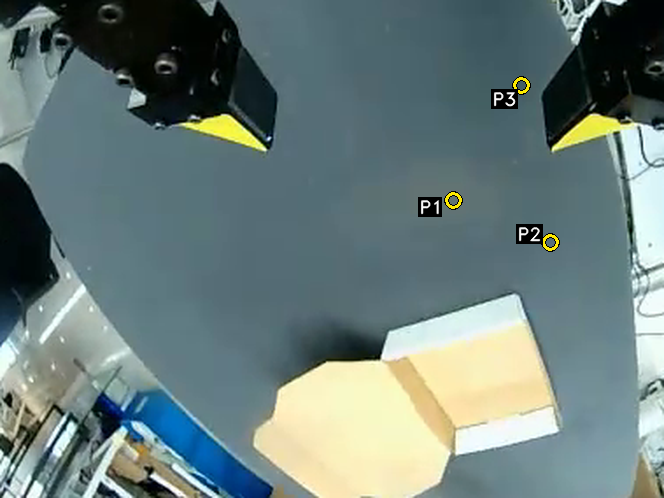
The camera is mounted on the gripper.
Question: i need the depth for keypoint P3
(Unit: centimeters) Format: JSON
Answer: {"answer_cm": 23.2}

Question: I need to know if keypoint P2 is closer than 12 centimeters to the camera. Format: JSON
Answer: {"answer": false}

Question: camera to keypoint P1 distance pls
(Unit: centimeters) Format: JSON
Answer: {"answer_cm": 29.3}

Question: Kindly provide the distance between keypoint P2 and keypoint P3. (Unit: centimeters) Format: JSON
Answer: {"answer_cm": 14.1}

